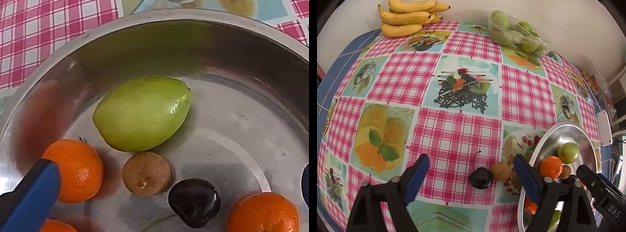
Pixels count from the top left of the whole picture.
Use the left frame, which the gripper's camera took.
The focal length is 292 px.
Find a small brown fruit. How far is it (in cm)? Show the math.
Position in the image: (147, 172)
Edges: (141, 152), (154, 195)
Size in pixels = √((154 − 141)² + (195 − 152)²) = 45 px
Actual size ≈ 2.4 cm
Distance = focal length × actual size / size in pixels = 292 × 2.4 / 45 = 15.6 cm
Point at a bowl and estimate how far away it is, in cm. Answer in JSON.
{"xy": [269, 35], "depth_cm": 15.4}
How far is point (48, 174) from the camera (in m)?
0.098
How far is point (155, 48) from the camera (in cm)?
17.6
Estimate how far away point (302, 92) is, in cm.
15.6
